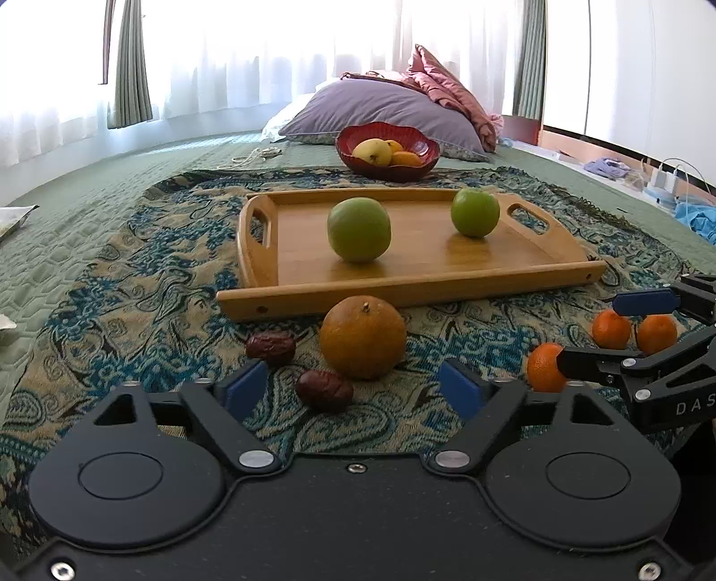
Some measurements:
### The dark red scalloped bowl at (429, 152) closer than 40 cm to the lens? Yes or no?
No.

### Report the point-to-point distance between the small stem nub at (365, 306) and the blue-and-tan paisley-patterned cloth at (134, 286). Answer in cm. Answer in a sentence.
The distance from the small stem nub at (365, 306) to the blue-and-tan paisley-patterned cloth at (134, 286) is 23.0 cm.

### Tell me the distance from the camera to the surface at (341, 410). Answer in cm. Answer in a sentence.
The camera's distance to the surface at (341, 410) comes out to 16.8 cm.

### Find out if the large lavender pillow at (380, 112) is farther than 200 cm from the camera
Yes or no?
No.

### The surface at (571, 117): how much farther than the blue-and-tan paisley-patterned cloth at (134, 286) (cm)? Answer in a sentence.
Along the viewing axis, the surface at (571, 117) lies beyond the blue-and-tan paisley-patterned cloth at (134, 286) by 100.3 cm.

### Find the depth of the surface at (317, 211). Answer in cm. Tell me briefly.
The depth of the surface at (317, 211) is 41.5 cm.

### Estimate the camera's range to the green quilted bed at (112, 215). Answer in cm. Answer in a sentence.
The camera sees the green quilted bed at (112, 215) at a depth of 45.8 cm.

### I'd like to know how much farther the surface at (303, 31) is than the small stem nub at (365, 306) from where the camera is. Answer in cm. Answer in a sentence.
The distance from the camera to the surface at (303, 31) exceeds that to the small stem nub at (365, 306) by 112.0 cm.

